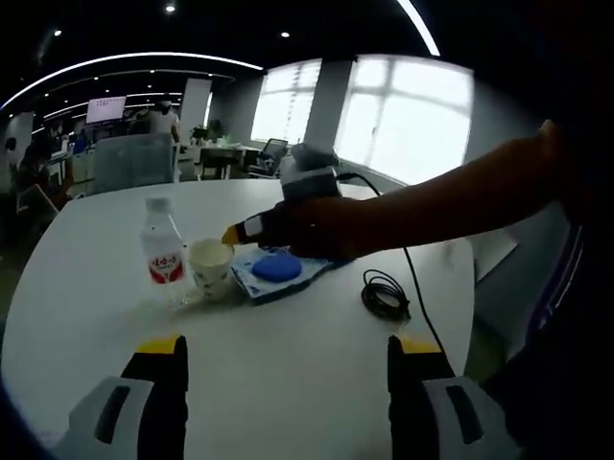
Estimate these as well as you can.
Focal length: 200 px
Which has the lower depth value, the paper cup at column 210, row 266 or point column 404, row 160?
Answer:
Of the two, the paper cup at column 210, row 266 and point column 404, row 160, the one nearest the camera is the paper cup at column 210, row 266.
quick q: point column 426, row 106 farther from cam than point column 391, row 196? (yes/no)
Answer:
Yes.
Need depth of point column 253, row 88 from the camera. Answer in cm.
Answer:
The depth at point column 253, row 88 is 339.9 centimetres.
